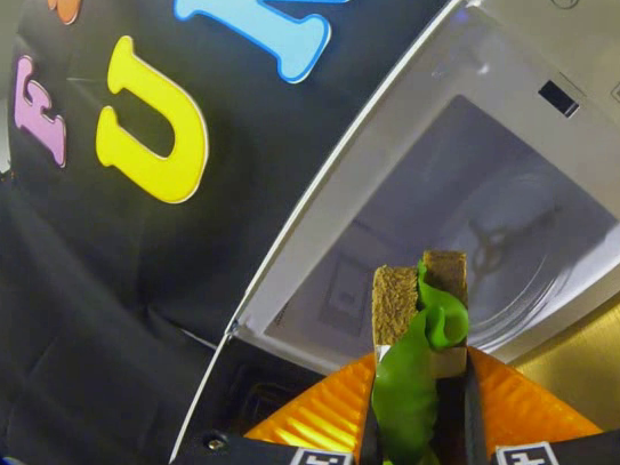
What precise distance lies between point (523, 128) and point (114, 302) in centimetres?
112.1

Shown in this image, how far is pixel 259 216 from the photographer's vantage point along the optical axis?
0.694 m

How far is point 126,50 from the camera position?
57.9 centimetres

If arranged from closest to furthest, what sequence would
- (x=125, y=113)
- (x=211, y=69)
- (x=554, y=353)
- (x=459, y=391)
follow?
1. (x=459, y=391)
2. (x=554, y=353)
3. (x=211, y=69)
4. (x=125, y=113)

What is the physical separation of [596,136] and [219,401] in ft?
0.997

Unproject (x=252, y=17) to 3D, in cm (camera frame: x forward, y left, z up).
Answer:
(45.6, 10.8, 34.3)

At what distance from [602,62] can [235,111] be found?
0.550 meters

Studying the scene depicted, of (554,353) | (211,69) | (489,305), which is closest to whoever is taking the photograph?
(554,353)

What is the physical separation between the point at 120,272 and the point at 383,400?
1076 mm

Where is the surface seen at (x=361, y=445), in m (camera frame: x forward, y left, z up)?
(0.081, -0.008, -0.062)

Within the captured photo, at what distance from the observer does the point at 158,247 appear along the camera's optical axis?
34.00 inches

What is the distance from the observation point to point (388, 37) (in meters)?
0.414

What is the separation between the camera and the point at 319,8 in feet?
1.370

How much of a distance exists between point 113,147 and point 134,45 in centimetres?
26.5

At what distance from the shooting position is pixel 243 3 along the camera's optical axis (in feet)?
1.459

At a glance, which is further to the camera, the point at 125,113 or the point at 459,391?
the point at 125,113

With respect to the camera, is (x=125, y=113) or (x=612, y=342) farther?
(x=125, y=113)

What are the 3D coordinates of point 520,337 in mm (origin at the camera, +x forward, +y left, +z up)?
(244, -154, -97)

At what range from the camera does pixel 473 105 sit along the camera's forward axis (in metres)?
0.159

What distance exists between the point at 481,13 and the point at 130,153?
2.509ft

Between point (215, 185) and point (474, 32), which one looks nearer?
point (474, 32)

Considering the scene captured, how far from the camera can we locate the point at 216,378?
0.254 meters

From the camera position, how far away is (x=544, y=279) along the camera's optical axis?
0.815ft
